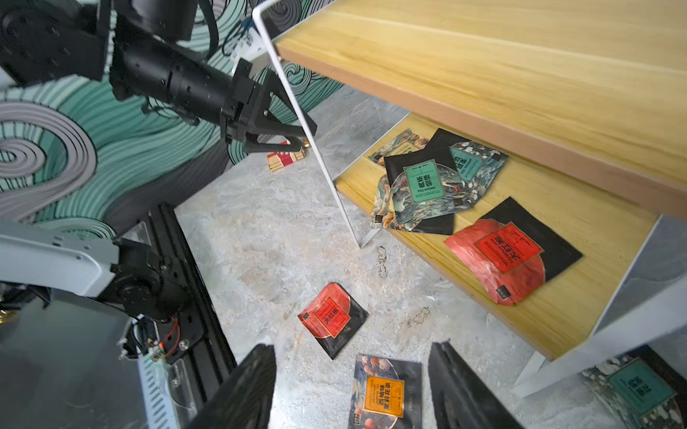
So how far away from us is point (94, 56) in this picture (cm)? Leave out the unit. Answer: 24.3
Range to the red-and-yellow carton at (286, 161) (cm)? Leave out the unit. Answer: 64.0
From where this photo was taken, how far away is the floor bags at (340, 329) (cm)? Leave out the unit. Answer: 40.5
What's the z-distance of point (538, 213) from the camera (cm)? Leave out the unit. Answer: 26.2
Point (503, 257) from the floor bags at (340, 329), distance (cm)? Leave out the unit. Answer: 25.8
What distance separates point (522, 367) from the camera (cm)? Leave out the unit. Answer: 32.9
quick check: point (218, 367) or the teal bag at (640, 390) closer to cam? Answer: teal bag at (640, 390)
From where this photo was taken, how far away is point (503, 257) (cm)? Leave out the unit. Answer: 23.8
